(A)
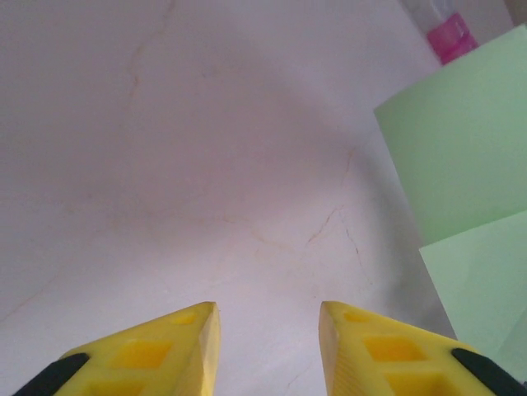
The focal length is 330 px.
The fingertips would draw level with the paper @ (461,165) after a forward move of 124 mm.
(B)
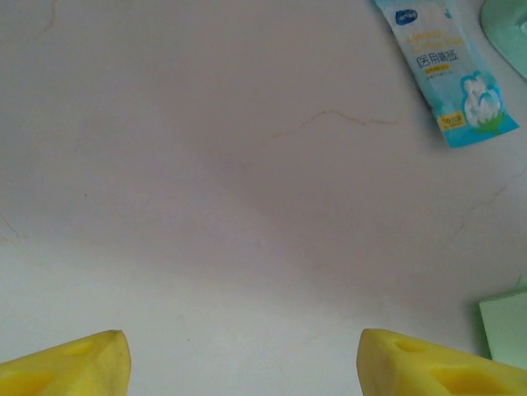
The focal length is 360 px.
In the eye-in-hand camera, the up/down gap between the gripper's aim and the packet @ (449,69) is 51 mm up.
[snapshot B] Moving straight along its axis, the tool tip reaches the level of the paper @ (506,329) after 166 mm.
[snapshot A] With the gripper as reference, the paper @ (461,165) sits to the right.
